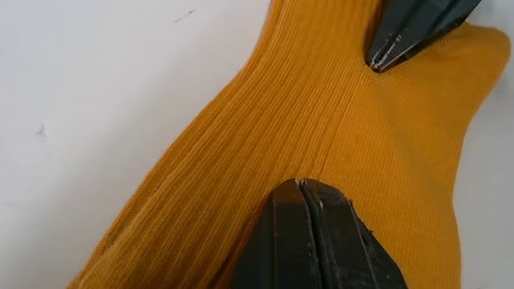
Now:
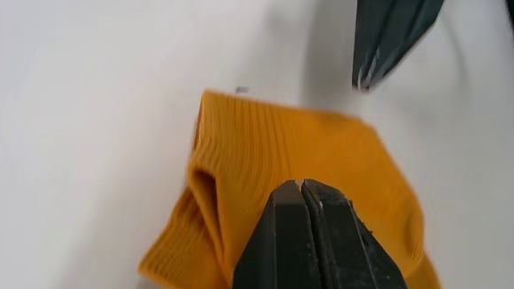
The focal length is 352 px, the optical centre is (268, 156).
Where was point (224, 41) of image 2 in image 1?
out of view
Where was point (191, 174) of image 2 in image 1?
moved
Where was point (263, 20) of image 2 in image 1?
out of view
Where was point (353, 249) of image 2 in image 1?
on the gripper
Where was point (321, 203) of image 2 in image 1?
on the gripper
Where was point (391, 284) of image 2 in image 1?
on the gripper
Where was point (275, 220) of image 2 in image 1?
on the gripper
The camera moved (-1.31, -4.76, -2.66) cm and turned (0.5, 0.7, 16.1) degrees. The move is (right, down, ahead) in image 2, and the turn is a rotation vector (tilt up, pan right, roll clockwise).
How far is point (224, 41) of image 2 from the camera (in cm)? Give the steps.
Same point in image 1: out of view, so can't triangulate
Depth by eye: about 19.9 cm
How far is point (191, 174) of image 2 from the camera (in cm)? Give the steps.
Same point in image 1: it moved, so can't triangulate
Depth by eye: about 10.9 cm
